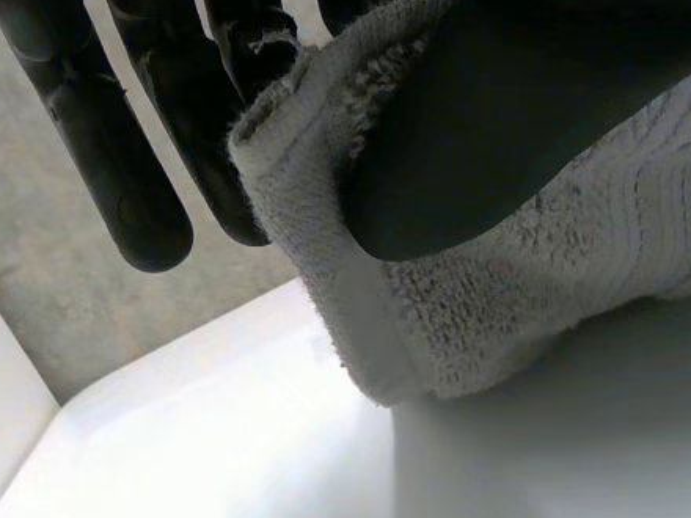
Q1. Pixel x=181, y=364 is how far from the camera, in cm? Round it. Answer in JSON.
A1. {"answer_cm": 51}

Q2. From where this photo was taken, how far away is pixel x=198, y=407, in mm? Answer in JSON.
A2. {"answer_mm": 404}

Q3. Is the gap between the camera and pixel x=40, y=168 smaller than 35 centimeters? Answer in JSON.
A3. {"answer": false}

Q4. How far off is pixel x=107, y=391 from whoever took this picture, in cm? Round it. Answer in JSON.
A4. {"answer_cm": 55}

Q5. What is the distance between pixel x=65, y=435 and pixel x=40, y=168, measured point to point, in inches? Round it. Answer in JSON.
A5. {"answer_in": 10}

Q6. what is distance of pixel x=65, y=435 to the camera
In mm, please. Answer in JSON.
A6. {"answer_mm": 491}

